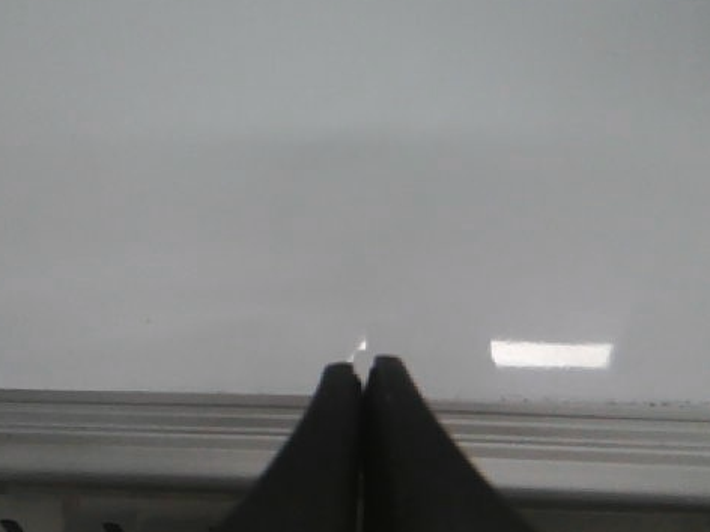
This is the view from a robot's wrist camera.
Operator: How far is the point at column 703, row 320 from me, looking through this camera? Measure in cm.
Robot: 17.2 centimeters
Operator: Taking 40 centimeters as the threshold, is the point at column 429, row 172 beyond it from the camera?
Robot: no
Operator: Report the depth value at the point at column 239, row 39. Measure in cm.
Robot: 18.2 centimeters
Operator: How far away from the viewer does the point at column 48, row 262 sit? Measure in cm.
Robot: 18.4 centimeters
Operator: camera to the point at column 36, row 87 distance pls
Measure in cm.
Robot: 18.4 centimeters
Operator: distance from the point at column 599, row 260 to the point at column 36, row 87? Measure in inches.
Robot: 5.7 inches
